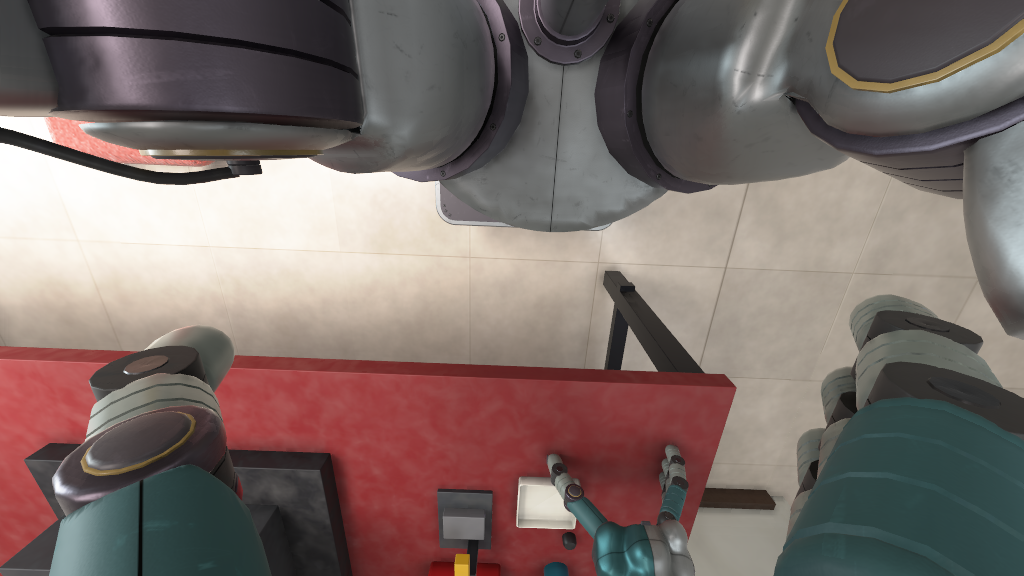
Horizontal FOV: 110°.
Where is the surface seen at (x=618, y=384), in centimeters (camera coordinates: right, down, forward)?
(20.3, 18.4, 69.6)

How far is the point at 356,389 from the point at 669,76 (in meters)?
0.696

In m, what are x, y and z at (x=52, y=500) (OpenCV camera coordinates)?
(-0.949, 0.439, 0.755)

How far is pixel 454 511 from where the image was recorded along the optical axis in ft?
2.611

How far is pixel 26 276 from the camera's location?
1.459 metres

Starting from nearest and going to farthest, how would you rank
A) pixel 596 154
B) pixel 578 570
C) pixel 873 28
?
pixel 873 28 → pixel 596 154 → pixel 578 570

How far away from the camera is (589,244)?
1.396 m

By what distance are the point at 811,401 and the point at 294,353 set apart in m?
2.307

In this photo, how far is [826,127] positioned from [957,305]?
207.2 centimetres

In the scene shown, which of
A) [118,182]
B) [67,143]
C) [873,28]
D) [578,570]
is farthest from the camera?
[118,182]

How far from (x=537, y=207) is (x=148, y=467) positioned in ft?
1.131

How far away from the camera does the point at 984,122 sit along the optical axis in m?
0.151

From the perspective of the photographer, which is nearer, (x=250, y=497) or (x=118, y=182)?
(x=250, y=497)

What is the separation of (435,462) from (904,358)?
2.620 ft

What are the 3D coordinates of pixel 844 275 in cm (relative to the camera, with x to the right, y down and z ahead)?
(130.4, -4.9, 143.4)

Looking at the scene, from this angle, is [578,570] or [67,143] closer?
[578,570]

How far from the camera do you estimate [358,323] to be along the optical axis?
1.525 meters

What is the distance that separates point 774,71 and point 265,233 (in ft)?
5.255

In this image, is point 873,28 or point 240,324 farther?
point 240,324

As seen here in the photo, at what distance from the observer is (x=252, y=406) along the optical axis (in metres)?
0.720

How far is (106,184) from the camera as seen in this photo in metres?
1.327

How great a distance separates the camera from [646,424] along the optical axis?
0.730m

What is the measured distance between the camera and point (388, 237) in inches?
54.78
